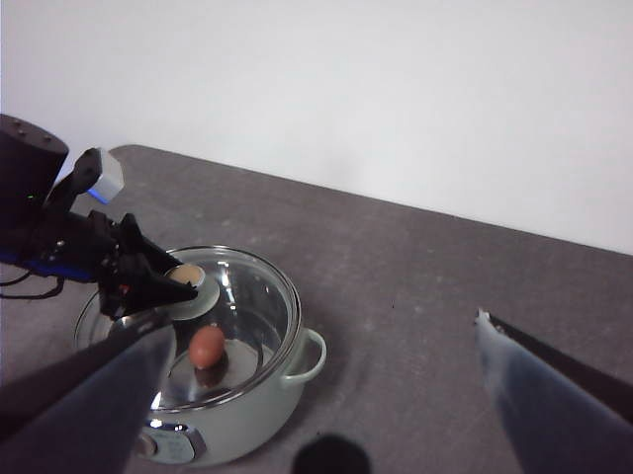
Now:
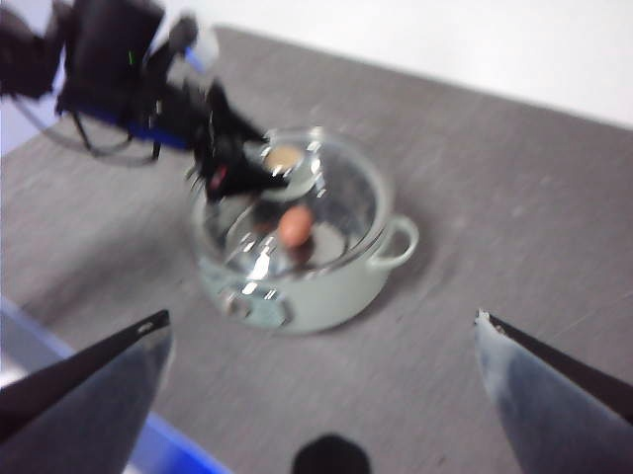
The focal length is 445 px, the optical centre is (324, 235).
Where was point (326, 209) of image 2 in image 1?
[240, 321]
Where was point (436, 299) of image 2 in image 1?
[353, 407]
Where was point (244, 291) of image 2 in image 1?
[152, 425]
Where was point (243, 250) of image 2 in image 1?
hidden
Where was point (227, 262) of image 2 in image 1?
hidden
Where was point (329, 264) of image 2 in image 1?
[243, 385]
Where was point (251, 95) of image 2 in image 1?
[163, 211]
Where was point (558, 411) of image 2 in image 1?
on the gripper
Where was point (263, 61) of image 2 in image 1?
[175, 178]
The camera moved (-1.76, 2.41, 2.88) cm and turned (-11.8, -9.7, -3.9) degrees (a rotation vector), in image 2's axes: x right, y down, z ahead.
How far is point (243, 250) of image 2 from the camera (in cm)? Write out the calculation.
Same point in image 1: hidden, so can't triangulate
Depth ≈ 59.2 cm
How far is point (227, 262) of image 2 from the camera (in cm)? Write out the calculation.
Same point in image 1: hidden, so can't triangulate
Depth ≈ 46.6 cm
